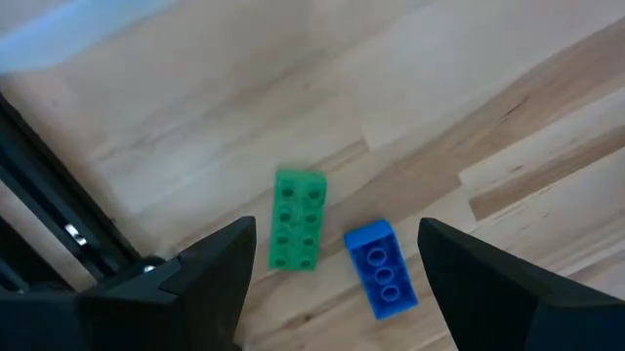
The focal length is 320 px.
Query: Which sits closer to the camera, the point at (202, 299) or the point at (309, 224), in this frame? Tell me briefly.
Result: Looks like the point at (202, 299).
Query: In this picture, how far from the camera is the point at (164, 187)? [inches] Tell me briefly.
Result: 7.9 inches from the camera.
Query: Need depth of the point at (27, 205) from the camera. [inches] Answer in a sentence.
Result: The camera is 7.2 inches from the point at (27, 205).
Query: Based on this photo, what's the distance between the point at (164, 187) and the point at (539, 41)? [inches] Tell me briefly.
Result: About 9.9 inches.
Query: camera distance: the point at (257, 87) less than the point at (329, 255)?
Result: Yep.
Query: Looking at this photo, what's the depth of the point at (539, 41)? [inches] Answer in a sentence.
Result: That's 7.6 inches.
